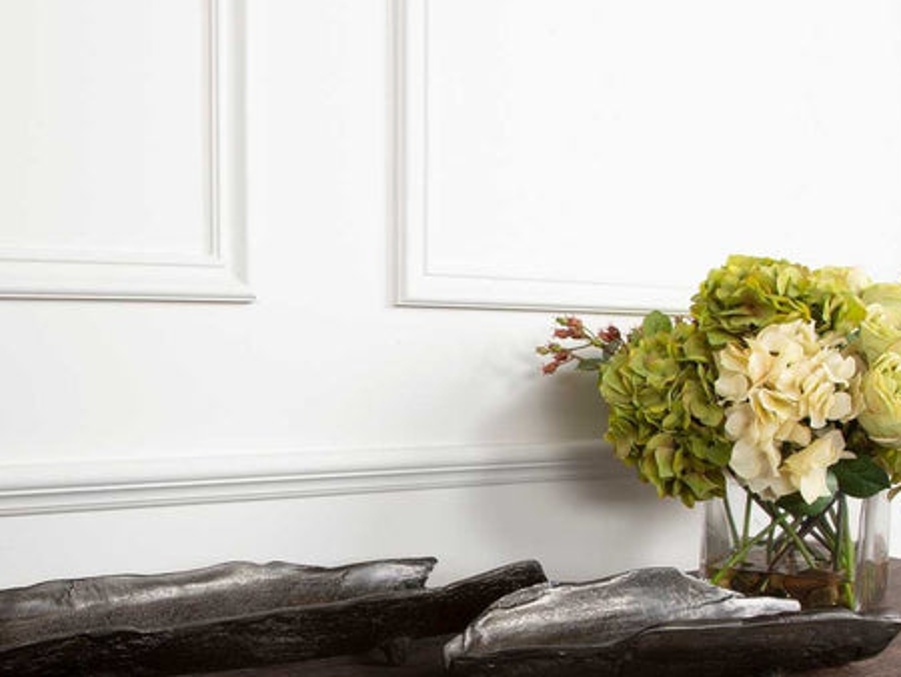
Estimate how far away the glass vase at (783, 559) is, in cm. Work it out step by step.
Opposite edges: (700, 544), (889, 554)
Real span ≈ 16.9 cm
Span in pixels = sqrt((889 - 700)^2 + (554 - 544)^2) = 189 px
Focal length ≈ 1020 px
Distance from the camera = focal length * real span / span in pixels = 1020 * 16.9 / 189 = 91.2 cm
